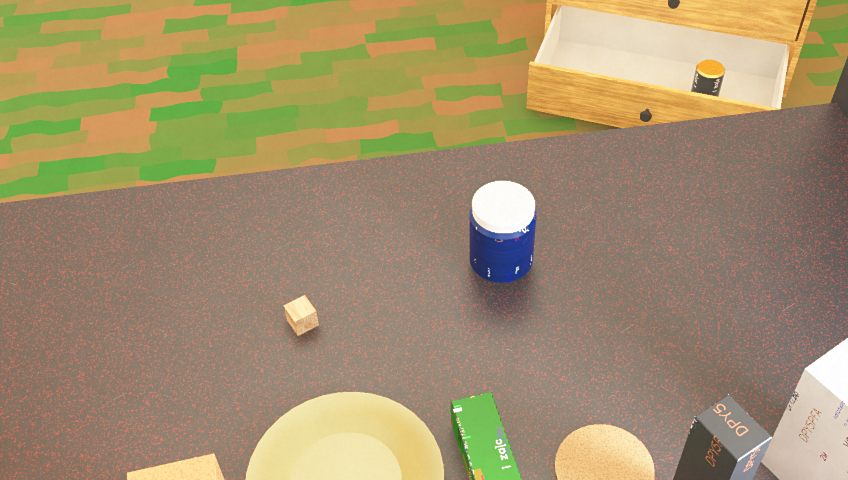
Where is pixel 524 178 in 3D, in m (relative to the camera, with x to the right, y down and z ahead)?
(0.128, -0.078, 1.234)

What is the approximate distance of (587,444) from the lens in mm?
978

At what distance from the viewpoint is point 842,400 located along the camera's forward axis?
0.816 meters

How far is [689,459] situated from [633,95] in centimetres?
150.1

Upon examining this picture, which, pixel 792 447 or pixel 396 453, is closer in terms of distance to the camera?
pixel 792 447

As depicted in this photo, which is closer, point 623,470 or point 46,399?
point 623,470

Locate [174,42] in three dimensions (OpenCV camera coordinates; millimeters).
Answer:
(-668, -529, 2593)

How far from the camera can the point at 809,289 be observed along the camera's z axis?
1.103 metres

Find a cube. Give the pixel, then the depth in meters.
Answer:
(301,315), 1.068 meters

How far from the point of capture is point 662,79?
2.404 m

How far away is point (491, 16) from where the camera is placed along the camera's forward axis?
2.624 meters

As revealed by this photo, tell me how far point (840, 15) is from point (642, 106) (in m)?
0.758

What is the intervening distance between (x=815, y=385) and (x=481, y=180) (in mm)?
518

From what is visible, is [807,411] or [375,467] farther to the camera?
[375,467]

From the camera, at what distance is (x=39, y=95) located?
97.09 inches

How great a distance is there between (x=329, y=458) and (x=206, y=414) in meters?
0.145

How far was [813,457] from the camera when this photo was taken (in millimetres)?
886

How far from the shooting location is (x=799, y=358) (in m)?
1.042
